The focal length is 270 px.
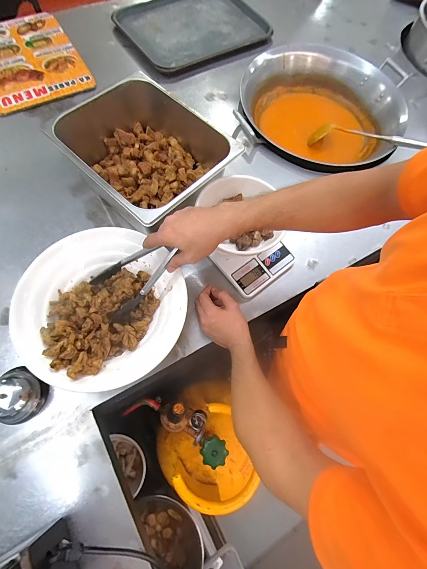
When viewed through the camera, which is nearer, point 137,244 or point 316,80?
point 137,244

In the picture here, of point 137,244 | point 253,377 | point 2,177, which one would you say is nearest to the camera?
point 253,377

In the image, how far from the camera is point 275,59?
86.0 cm

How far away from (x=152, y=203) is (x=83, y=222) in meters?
0.170

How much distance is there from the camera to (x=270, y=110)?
890 mm

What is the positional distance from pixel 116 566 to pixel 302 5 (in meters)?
1.721

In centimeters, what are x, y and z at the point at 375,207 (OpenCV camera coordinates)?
(21.7, -10.3, 36.4)

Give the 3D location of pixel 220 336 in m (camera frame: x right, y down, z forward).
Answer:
(0.013, 0.098, 0.508)

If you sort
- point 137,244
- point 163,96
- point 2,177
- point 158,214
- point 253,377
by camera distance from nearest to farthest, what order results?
point 253,377 → point 158,214 → point 137,244 → point 163,96 → point 2,177

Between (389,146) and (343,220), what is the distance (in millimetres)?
558

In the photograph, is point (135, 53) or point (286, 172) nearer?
point (286, 172)

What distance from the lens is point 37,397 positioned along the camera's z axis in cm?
49.2

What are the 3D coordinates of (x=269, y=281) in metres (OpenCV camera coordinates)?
(0.120, -0.005, 0.586)

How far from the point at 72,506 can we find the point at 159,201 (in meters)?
0.585

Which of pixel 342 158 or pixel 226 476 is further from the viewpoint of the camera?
pixel 342 158

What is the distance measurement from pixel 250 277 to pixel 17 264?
19.89 inches

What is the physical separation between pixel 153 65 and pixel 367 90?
693 millimetres

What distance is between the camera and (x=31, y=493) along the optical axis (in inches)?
17.54

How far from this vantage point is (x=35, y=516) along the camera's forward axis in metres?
0.434

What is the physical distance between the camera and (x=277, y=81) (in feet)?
2.962

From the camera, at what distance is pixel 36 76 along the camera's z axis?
816mm

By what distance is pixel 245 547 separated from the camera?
3.987 feet

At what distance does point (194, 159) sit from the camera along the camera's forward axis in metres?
0.653
